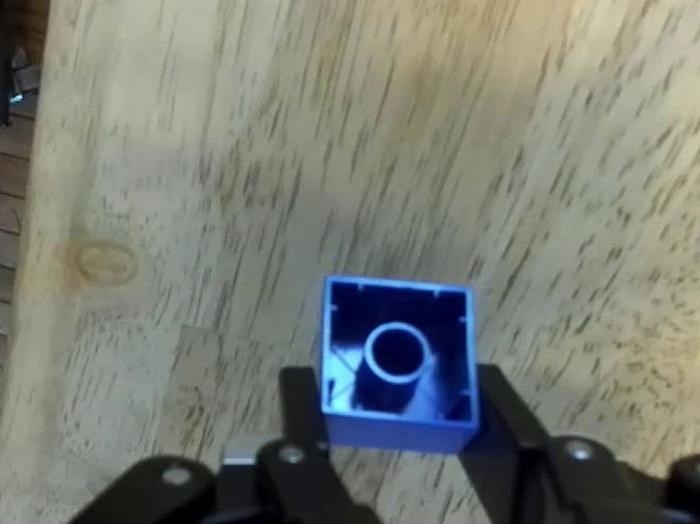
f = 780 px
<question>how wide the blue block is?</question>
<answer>3.1cm.</answer>
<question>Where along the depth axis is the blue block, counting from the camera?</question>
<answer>15.2cm.</answer>
